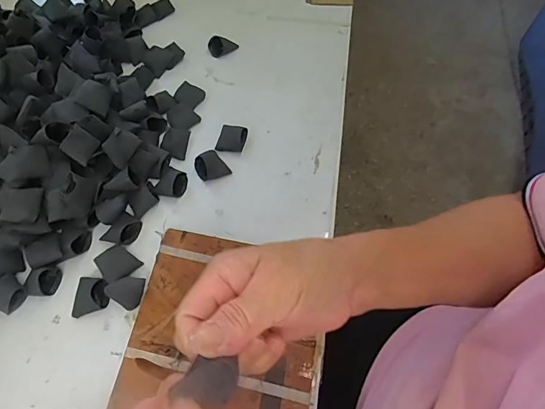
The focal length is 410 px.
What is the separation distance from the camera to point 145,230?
459mm

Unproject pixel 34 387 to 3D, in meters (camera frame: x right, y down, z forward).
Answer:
(-0.232, 0.178, 0.381)

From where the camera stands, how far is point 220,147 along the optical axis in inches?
20.29

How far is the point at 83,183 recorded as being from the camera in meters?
0.427

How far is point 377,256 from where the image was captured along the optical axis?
26.5 cm

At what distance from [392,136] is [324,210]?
1039 millimetres

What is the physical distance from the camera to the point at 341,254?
243mm

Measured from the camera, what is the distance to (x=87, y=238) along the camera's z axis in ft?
1.477

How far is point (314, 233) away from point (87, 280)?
25.8cm

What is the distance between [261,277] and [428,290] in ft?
0.441

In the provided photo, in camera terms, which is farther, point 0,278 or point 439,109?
point 439,109

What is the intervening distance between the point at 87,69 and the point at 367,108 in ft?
3.722

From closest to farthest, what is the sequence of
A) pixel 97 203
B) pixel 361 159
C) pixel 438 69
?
pixel 97 203
pixel 361 159
pixel 438 69

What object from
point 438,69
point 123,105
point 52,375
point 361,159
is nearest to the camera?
point 52,375

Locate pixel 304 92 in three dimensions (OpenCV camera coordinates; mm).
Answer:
(44, -160, 580)

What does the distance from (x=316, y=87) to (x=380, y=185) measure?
847mm

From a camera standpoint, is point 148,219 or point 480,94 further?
point 480,94

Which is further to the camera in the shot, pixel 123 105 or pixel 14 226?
pixel 123 105

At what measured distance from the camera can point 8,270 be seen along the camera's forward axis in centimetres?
41.9

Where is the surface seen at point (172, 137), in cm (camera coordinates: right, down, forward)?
(-13.0, -8.6, 50.7)

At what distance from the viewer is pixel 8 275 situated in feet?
1.341

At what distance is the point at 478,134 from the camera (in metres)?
1.459

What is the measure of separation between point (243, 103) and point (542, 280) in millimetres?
396
